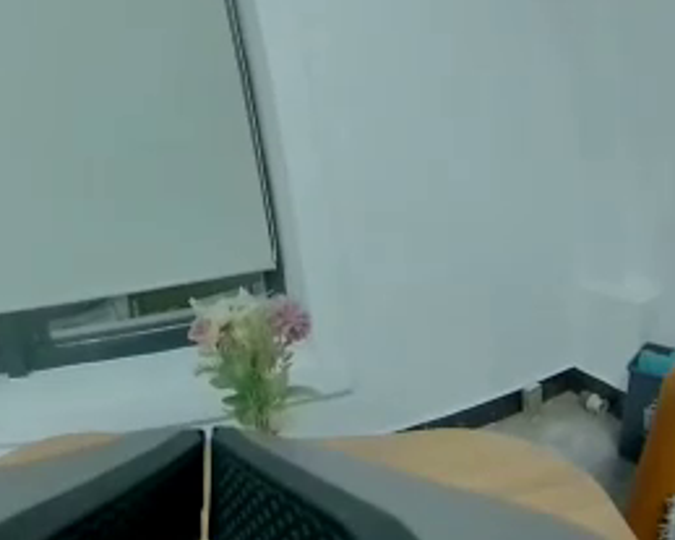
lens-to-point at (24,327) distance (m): 1.02
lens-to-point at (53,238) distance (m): 0.90
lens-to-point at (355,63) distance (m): 0.92
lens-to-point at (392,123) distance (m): 0.98
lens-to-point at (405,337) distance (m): 1.12
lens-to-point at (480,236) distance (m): 1.15
